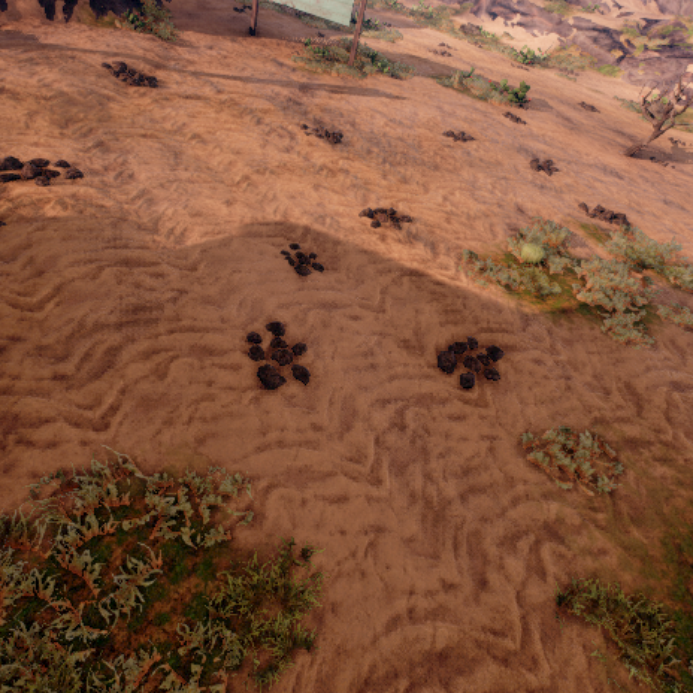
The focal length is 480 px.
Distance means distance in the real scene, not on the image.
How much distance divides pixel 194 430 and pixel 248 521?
0.80m

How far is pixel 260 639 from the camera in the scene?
263 centimetres

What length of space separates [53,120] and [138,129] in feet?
3.56

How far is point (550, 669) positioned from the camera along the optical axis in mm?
2952

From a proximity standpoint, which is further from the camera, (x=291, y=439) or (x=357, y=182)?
(x=357, y=182)

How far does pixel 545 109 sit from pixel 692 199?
16.9 feet

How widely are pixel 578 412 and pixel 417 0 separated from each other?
93.6 feet

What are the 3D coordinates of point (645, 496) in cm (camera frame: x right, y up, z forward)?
(250, -124, 409)

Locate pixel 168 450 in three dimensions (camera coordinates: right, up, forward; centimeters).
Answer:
(-124, -71, 335)

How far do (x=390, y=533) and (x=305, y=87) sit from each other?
388 inches

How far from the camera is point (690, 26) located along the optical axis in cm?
1941

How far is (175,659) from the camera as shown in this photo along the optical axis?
99.8 inches

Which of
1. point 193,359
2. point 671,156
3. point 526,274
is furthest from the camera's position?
point 671,156

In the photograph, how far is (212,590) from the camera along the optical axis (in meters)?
2.79

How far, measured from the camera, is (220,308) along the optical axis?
4.52 m

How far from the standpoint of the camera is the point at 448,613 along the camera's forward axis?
3.07 m

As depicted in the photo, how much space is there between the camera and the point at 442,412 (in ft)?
13.8

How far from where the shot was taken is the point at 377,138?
350 inches

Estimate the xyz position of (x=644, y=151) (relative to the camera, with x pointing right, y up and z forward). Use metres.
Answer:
(7.79, 5.13, 12.30)

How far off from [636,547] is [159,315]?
4.28 metres

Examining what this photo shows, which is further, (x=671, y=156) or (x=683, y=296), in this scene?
(x=671, y=156)

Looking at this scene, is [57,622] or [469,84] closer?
[57,622]

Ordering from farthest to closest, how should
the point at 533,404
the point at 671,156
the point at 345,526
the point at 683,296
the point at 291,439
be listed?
the point at 671,156 → the point at 683,296 → the point at 533,404 → the point at 291,439 → the point at 345,526
